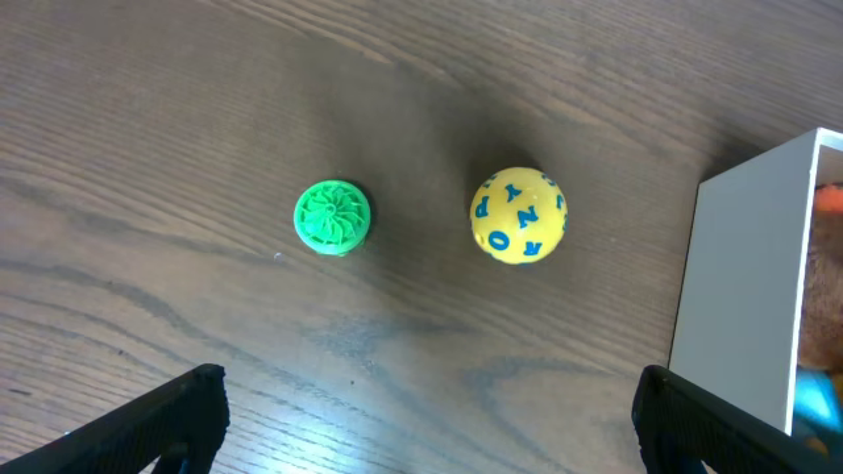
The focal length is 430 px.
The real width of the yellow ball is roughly 6 cm.
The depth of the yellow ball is 26 cm.
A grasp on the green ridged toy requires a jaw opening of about 5 cm.
